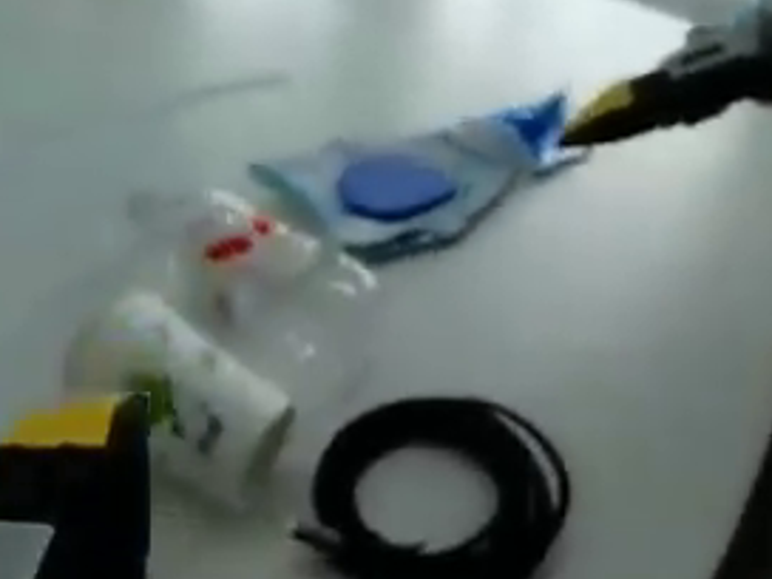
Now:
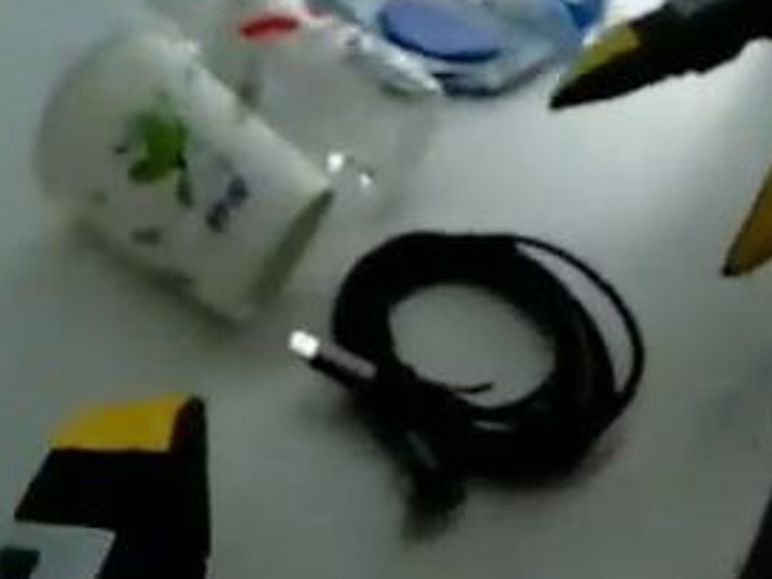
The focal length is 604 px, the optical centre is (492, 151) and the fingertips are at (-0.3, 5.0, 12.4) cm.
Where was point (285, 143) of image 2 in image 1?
[248, 373]
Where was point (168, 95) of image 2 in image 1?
[153, 353]
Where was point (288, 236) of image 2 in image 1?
[261, 449]
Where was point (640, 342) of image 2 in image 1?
[565, 475]
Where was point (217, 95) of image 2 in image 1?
[190, 343]
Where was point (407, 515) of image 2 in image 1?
out of view
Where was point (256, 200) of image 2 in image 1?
[229, 431]
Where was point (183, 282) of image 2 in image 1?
[188, 484]
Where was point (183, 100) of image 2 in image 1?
[164, 356]
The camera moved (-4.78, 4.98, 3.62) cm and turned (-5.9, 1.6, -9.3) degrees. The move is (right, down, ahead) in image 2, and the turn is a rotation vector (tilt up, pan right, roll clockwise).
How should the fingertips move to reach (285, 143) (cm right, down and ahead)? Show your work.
Match in image 1: (248, 373)
Lens distortion: too large to triangulate
Estimated depth ≈ 17.6 cm
Right of the camera ≈ -6.3 cm
Down from the camera ≈ -0.3 cm
From the fingertips = (right, down, depth) - fingertips = (-6.3, -0.3, 17.6) - (-0.3, 5.0, 12.4) = (-6.0, -5.3, 5.2) cm
If I closed now, would that point be between the fingertips? no
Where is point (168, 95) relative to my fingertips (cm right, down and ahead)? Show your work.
Match in image 1: (153, 353)
Lens distortion: too large to triangulate
Estimated depth ≈ 15.3 cm
Right of the camera ≈ -9.2 cm
Down from the camera ≈ -1.6 cm
From the fingertips = (right, down, depth) - fingertips = (-9.2, -1.6, 15.3) - (-0.3, 5.0, 12.4) = (-8.9, -6.6, 2.9) cm
If I closed now, would that point be between the fingertips? no
